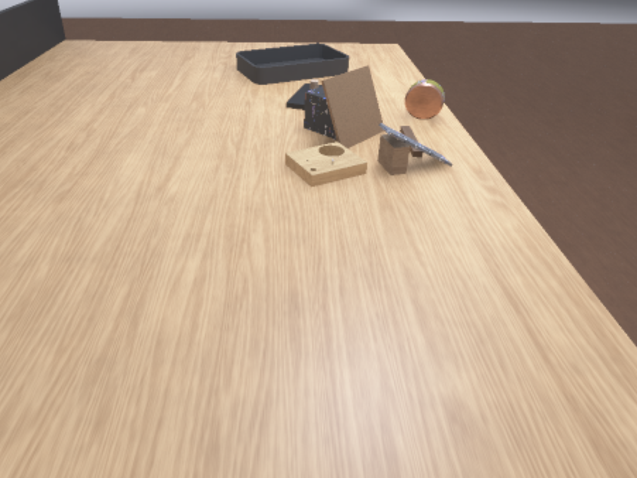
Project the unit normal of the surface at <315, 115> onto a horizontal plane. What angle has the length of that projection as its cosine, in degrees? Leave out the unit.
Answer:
0
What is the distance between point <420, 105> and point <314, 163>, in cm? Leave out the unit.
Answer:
37.5
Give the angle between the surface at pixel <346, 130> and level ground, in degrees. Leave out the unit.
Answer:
66
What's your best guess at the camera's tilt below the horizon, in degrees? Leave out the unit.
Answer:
35
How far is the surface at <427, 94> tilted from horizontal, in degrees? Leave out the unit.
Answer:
89
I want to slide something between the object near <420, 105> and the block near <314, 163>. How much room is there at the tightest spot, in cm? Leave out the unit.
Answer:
25.9
